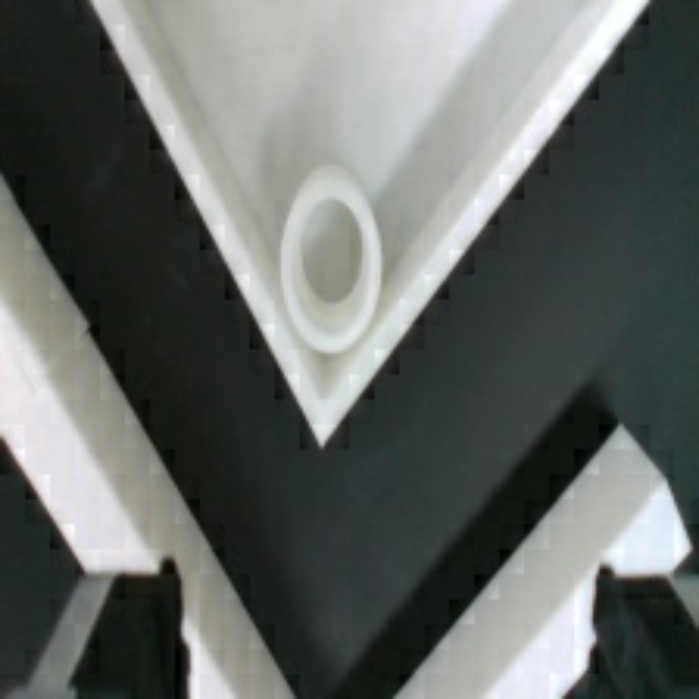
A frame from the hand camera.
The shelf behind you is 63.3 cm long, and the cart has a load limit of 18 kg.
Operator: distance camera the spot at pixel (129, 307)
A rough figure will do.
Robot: 0.18 m.
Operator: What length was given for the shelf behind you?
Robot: The shelf is 63.3 cm long.
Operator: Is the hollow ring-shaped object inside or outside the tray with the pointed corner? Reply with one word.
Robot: Inside
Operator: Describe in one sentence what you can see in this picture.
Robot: A white hollow ring sits in the corner of a white tray on a dark surface, with angled white pieces and two dark gripper fingers along the bottom.
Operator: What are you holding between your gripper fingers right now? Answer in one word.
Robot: Nothing
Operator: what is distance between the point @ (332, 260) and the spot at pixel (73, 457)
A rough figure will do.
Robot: 0.09 m.
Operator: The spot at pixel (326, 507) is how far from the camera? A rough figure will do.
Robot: 0.20 m.
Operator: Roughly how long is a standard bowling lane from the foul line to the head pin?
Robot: About 18 metres (60 feet)
